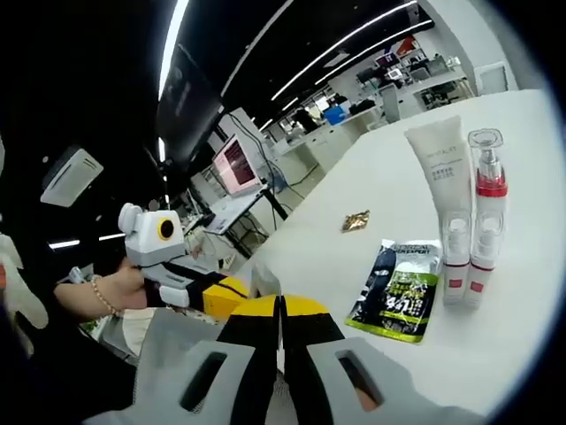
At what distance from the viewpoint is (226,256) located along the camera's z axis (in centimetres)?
194.9

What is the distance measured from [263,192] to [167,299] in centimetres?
57.9

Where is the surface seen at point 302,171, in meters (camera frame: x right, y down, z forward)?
(0.484, -0.903, 3.946)

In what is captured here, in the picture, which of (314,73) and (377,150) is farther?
(314,73)

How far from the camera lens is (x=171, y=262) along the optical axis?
20.1 cm

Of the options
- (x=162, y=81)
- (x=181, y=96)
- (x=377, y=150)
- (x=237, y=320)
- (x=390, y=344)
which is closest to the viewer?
(x=237, y=320)

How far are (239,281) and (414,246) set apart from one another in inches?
10.37

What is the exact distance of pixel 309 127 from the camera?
4069mm

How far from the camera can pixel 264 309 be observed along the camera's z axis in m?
0.09

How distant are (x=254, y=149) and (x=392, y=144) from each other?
4.02 m

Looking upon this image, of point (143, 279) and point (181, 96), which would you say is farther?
point (181, 96)

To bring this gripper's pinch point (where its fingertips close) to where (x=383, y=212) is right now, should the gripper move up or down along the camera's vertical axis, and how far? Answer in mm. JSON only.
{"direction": "up", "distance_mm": 56}

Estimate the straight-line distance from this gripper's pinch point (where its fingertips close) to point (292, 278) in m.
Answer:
0.27

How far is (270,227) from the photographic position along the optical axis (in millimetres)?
2335

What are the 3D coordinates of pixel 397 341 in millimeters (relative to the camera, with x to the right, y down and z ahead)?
(137, 150, 148)

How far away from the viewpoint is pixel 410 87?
1.79 metres

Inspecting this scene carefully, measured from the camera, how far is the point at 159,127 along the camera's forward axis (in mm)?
806

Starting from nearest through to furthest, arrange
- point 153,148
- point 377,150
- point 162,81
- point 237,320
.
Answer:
point 237,320 → point 377,150 → point 162,81 → point 153,148

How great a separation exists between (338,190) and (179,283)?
0.56 m

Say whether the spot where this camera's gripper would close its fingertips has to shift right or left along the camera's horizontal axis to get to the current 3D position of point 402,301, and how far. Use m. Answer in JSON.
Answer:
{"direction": "right", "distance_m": 0.147}

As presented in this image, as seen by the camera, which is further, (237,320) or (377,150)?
(377,150)

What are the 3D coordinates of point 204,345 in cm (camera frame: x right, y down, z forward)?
(-2.9, 5.0, 5.4)

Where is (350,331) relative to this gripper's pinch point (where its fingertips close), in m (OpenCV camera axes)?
(0.084, 0.105, 0.076)

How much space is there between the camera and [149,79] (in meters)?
1.47

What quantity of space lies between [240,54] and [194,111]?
3.01 meters

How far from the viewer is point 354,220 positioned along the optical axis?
0.41 metres

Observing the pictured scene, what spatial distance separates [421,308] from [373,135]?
97.3 centimetres
